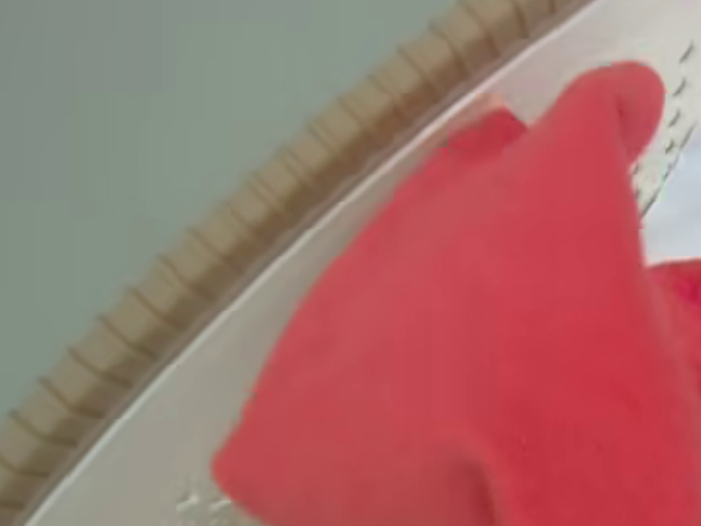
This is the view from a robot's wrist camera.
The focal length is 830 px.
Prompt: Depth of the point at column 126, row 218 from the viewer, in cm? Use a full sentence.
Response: The camera sees the point at column 126, row 218 at a depth of 33.5 cm.

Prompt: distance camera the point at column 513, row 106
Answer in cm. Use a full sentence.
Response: From the viewpoint of this photo, the point at column 513, row 106 is 16.4 cm away.

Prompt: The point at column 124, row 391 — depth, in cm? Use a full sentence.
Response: Relative to the camera, the point at column 124, row 391 sits at a depth of 15.6 cm.

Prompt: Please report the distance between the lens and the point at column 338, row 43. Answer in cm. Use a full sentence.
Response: Seen from the camera, the point at column 338, row 43 lies at a depth of 33.2 cm.

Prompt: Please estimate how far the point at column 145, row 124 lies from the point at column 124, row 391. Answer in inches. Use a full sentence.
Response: The distance from the point at column 145, row 124 to the point at column 124, row 391 is 7.9 in.

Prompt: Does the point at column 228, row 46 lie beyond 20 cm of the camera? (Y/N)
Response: Y

